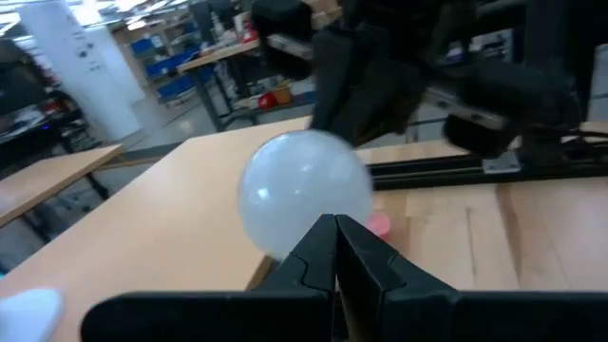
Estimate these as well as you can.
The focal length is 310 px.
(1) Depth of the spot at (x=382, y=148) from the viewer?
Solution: Depth: 0.72 m.
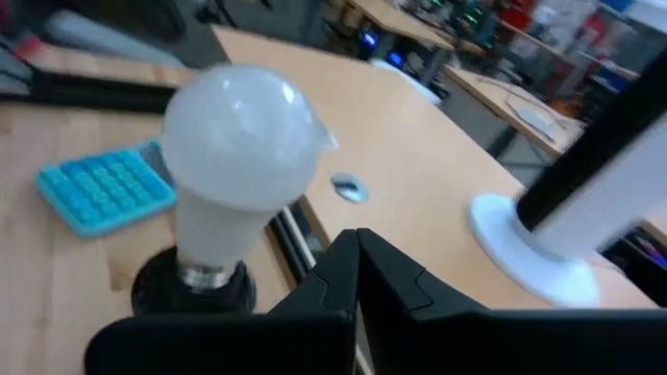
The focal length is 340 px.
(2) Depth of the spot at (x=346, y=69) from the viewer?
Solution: Depth: 1.21 m.
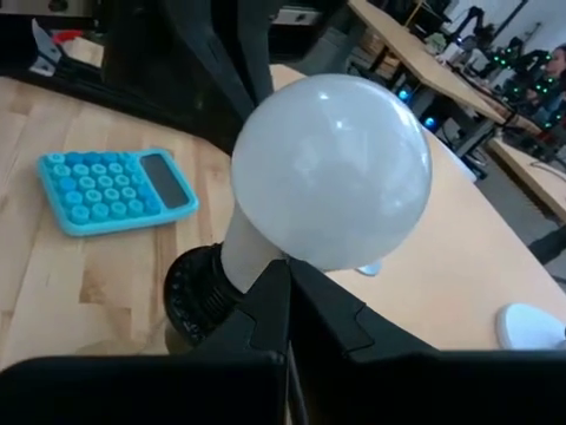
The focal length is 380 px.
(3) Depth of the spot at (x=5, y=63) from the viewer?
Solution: Depth: 0.13 m.
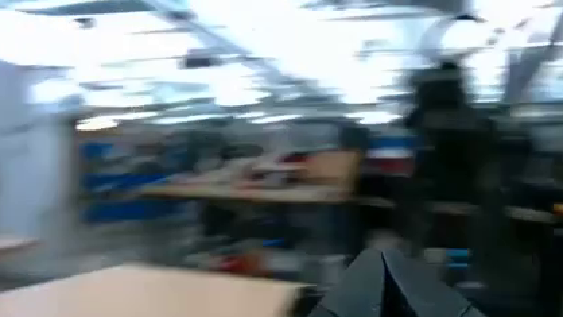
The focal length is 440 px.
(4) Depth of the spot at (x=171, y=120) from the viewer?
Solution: Depth: 4.69 m.
